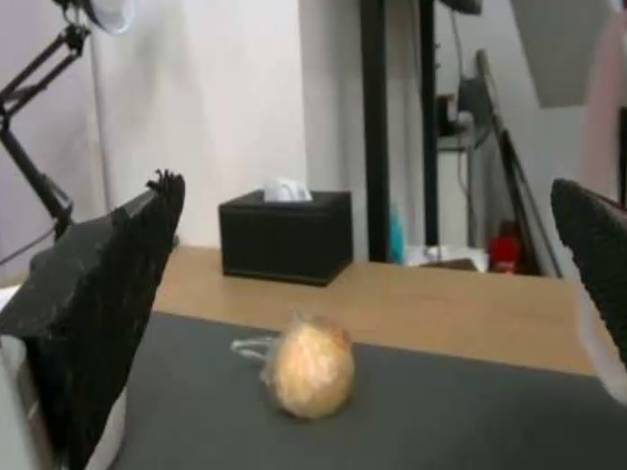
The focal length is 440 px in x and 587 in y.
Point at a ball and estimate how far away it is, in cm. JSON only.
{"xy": [309, 366], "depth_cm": 40.1}
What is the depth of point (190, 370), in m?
0.491
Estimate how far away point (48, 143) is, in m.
1.052
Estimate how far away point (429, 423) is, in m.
0.382
